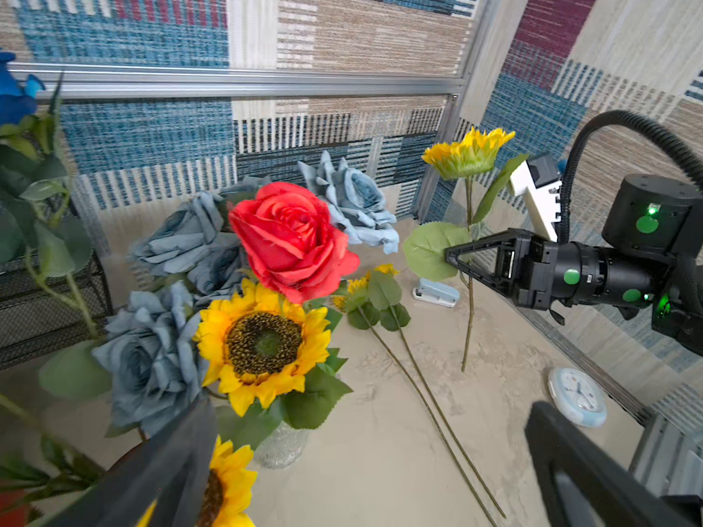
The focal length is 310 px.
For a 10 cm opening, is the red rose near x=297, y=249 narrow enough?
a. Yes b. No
a
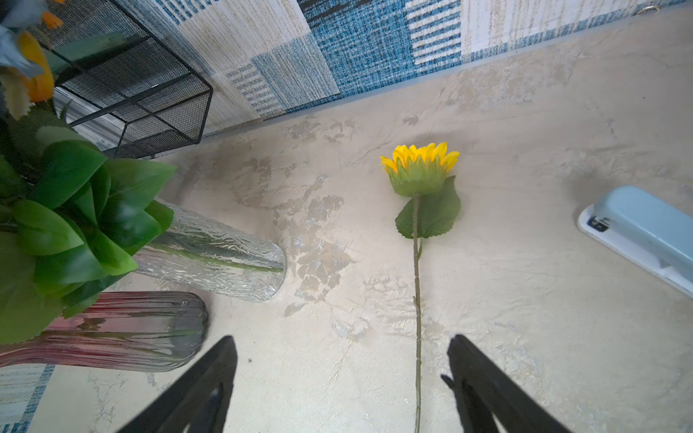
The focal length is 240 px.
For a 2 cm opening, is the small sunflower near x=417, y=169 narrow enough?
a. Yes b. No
b
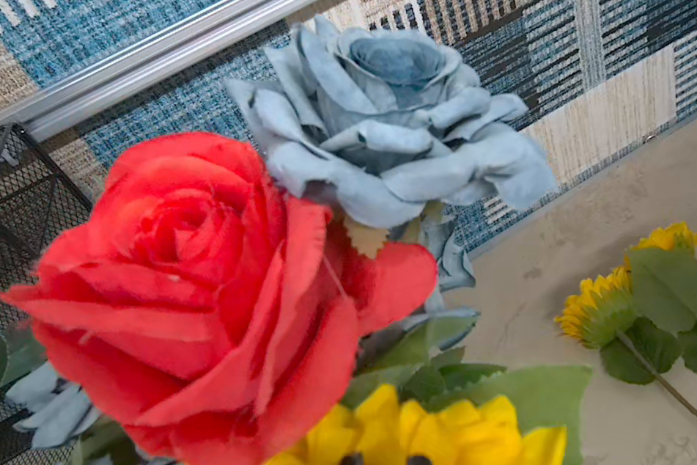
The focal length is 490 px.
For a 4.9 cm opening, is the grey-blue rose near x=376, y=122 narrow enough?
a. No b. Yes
a
